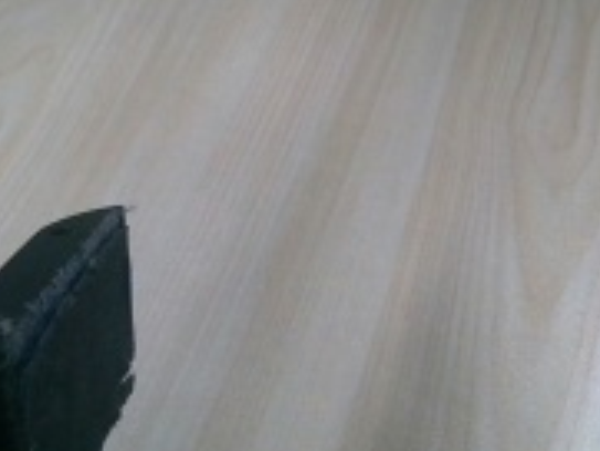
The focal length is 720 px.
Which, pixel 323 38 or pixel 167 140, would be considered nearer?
pixel 167 140

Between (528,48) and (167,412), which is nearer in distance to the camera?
(167,412)

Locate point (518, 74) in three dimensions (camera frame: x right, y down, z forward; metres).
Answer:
(0.067, -0.046, 0.219)

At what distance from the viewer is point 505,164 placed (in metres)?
0.200

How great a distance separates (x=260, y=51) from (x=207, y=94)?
0.024 meters

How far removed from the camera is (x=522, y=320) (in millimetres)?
174

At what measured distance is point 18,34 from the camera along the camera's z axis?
0.237 metres

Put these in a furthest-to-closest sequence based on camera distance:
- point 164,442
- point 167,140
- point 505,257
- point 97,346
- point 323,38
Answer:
point 323,38
point 167,140
point 505,257
point 164,442
point 97,346

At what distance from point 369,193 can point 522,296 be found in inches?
1.90

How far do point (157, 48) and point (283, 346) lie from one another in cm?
11.2

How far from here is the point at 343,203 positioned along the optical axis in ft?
0.640

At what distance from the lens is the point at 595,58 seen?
222 mm

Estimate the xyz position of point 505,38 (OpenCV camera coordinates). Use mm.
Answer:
(66, -60, 228)

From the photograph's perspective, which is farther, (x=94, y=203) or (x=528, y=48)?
(x=528, y=48)

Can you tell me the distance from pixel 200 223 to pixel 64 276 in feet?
0.372

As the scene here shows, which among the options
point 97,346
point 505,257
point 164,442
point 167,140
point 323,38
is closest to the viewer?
point 97,346

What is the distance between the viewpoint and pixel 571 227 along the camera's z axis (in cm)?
18.8

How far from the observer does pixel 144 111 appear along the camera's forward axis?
0.216m

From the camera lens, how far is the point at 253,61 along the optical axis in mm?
226

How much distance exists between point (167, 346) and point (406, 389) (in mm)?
57

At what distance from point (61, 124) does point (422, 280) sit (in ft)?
0.379

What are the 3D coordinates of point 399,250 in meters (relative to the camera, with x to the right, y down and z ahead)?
(0.026, 0.006, 0.186)

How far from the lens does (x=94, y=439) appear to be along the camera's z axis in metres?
0.085
